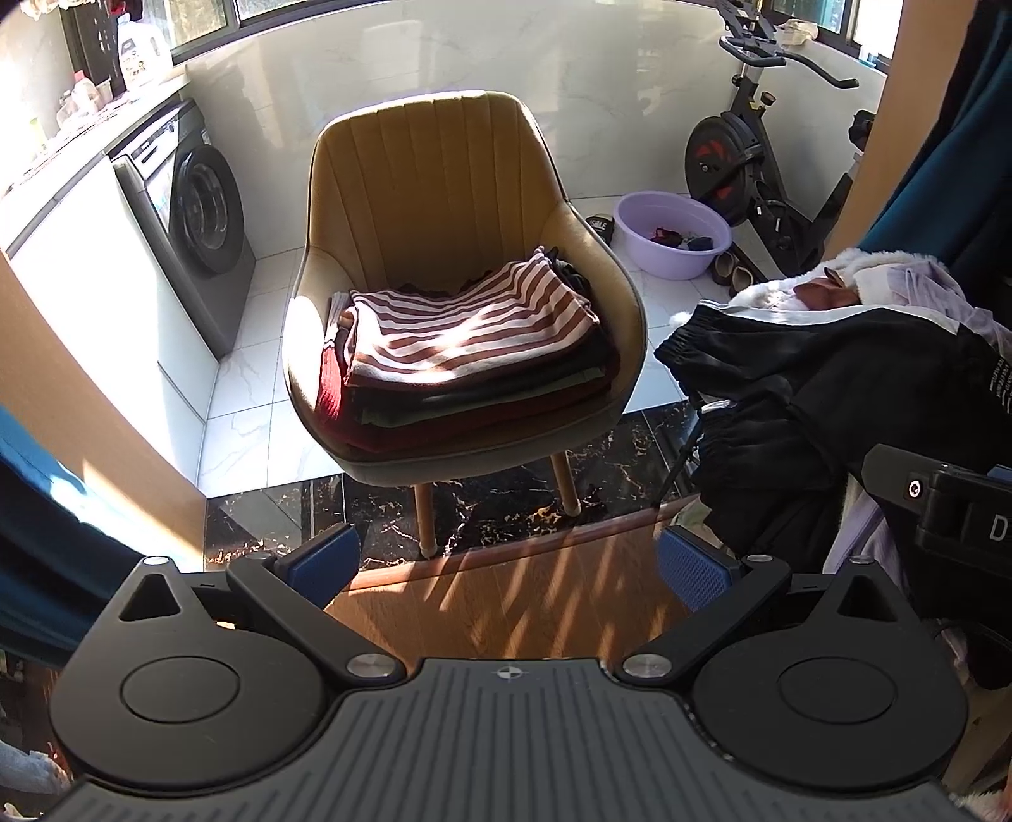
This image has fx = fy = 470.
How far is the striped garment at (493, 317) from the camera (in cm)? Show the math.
Physical span ≈ 35.6 cm
Edge pixels: (343, 352), (584, 297)
Apparent span = √((584 - 343)² + (352 - 297)²) = 247 px
Depth = focal length · physical span / apparent span = 470 · 35.6 / 247 = 67.7 cm
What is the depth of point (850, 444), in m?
0.445
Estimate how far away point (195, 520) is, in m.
1.036
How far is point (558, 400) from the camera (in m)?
0.709
